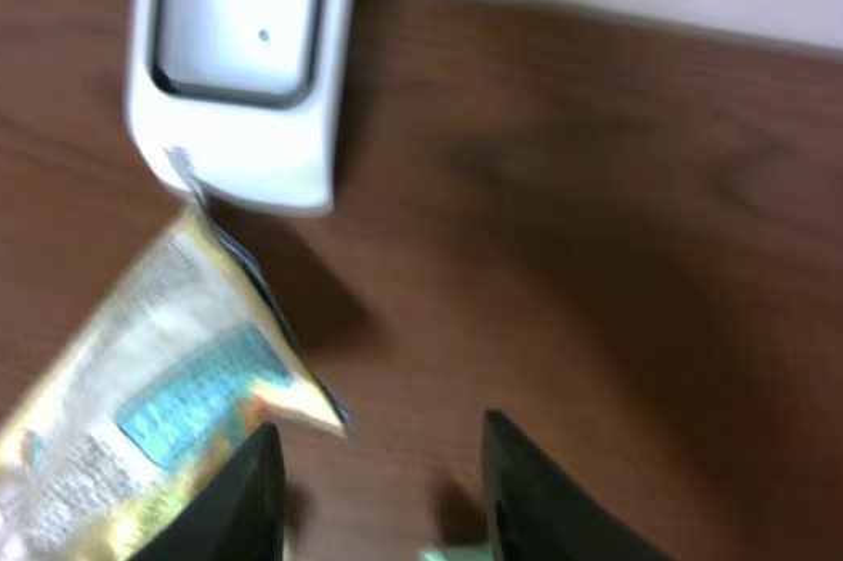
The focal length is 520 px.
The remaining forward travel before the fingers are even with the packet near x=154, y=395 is 8cm.
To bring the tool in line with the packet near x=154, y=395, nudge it left.
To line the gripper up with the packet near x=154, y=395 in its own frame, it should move 8cm left and 4cm down.
